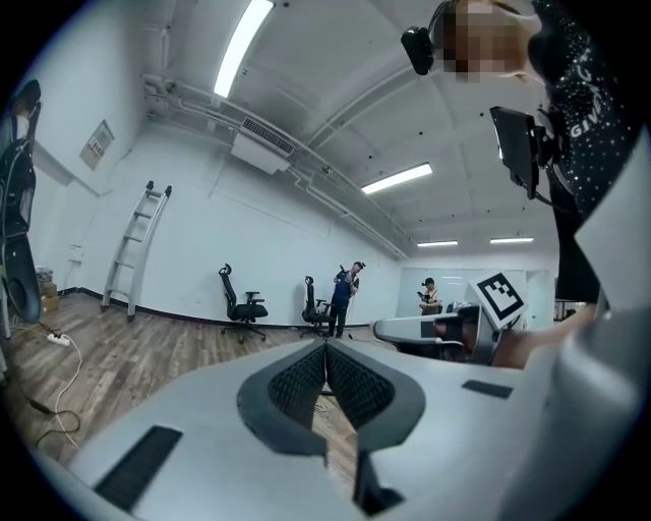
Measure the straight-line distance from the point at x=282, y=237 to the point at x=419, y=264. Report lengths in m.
5.24m
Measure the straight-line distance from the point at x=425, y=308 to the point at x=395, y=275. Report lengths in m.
3.49m
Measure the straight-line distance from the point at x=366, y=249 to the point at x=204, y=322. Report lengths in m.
4.53m
